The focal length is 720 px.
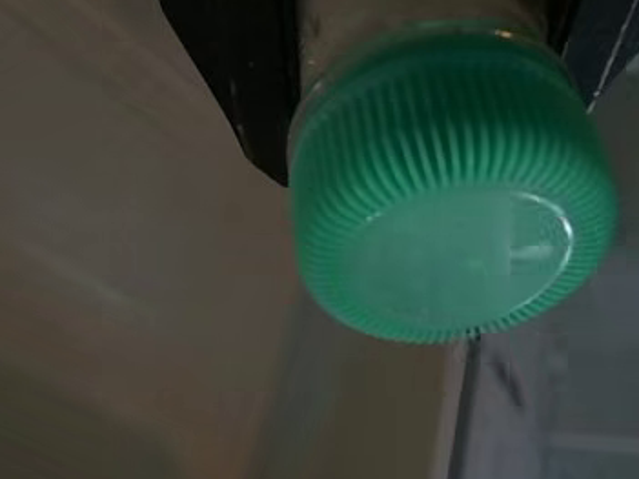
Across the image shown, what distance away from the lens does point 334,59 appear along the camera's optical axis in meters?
0.071

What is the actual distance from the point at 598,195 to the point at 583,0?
0.020m

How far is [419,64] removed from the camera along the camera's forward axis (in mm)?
64

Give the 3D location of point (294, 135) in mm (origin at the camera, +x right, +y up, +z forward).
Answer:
(-2, 10, 72)

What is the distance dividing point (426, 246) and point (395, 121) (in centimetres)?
1.2

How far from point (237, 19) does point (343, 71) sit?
1.3 centimetres

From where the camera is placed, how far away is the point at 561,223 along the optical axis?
6.6 centimetres

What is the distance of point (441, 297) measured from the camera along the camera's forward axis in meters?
0.073

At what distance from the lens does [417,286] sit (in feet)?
0.236

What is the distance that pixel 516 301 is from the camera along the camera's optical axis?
7.4 centimetres

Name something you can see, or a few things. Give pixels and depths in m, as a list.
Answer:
- green cap (450, 184): 0.061 m

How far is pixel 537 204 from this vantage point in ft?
0.211

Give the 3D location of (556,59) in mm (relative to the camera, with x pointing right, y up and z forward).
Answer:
(23, 17, 69)

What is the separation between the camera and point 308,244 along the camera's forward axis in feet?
0.227
